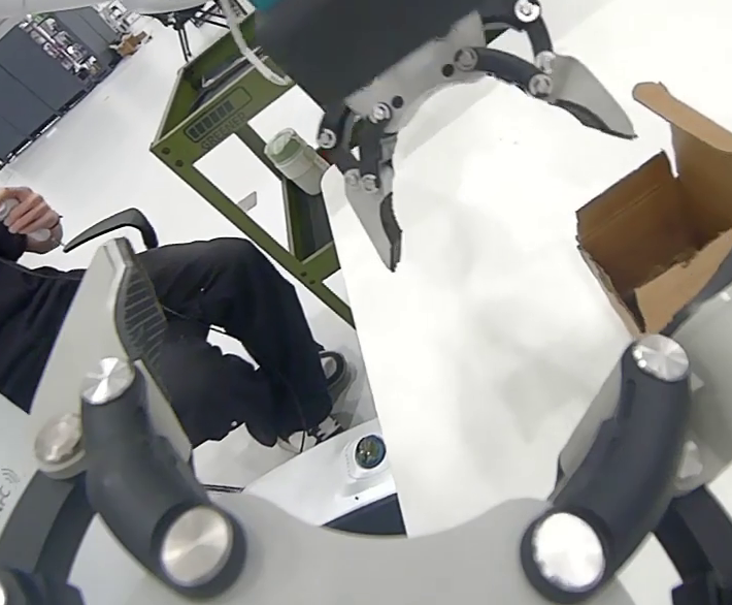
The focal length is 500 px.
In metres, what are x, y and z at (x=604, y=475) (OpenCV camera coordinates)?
(0.031, 0.023, 0.068)

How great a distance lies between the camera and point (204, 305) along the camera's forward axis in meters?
0.969

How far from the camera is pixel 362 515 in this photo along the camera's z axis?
0.710 meters

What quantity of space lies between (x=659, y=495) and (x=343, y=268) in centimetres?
55.6

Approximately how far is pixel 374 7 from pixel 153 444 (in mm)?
99

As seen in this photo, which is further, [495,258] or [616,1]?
[616,1]

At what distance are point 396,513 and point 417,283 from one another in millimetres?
343

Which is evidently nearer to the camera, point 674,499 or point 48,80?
point 674,499

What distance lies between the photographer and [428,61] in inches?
7.46

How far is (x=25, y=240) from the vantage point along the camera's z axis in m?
0.972

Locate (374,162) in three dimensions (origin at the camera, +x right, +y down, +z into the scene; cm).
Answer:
(0.1, -6.3, 22.3)

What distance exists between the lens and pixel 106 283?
0.102m

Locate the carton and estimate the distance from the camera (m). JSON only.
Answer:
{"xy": [669, 222], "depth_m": 0.323}

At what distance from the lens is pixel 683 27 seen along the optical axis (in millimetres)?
454

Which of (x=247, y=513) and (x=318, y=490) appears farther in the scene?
(x=318, y=490)

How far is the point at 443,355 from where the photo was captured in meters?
0.460

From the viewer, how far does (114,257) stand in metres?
0.106

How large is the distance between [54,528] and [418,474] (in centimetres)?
36.5
